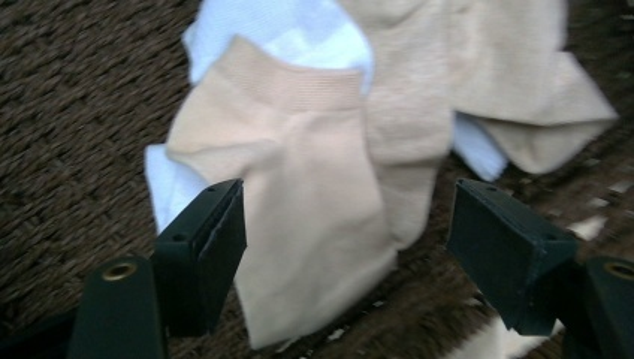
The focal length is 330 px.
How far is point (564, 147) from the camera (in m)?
0.175
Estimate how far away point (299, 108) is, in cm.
15.3
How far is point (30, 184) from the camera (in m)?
0.159
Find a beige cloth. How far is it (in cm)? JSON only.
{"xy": [522, 86], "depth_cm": 15.9}
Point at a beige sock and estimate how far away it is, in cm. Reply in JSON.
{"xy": [266, 127], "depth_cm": 15.2}
